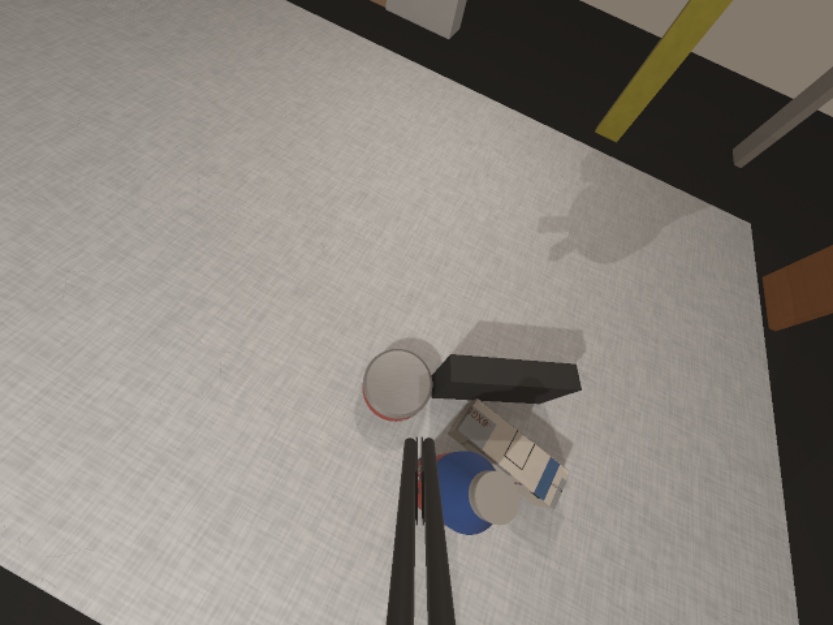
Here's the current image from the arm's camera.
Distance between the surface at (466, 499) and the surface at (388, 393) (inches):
6.7 inches
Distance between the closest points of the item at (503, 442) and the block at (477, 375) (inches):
0.2 inches
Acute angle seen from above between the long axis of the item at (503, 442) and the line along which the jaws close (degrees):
37°
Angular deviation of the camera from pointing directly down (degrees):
28°
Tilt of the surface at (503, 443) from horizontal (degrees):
0°
